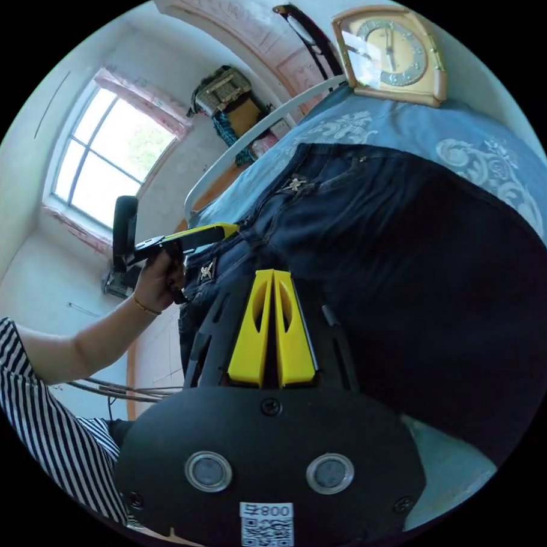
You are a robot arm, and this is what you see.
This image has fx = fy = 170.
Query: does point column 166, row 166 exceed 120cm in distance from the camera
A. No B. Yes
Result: B. Yes
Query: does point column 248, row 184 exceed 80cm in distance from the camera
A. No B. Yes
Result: A. No
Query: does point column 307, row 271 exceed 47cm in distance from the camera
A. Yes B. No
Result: B. No
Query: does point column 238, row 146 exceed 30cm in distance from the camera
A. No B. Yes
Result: B. Yes
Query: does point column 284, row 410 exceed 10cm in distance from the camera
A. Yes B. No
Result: B. No
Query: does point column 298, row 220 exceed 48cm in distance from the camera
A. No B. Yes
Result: A. No
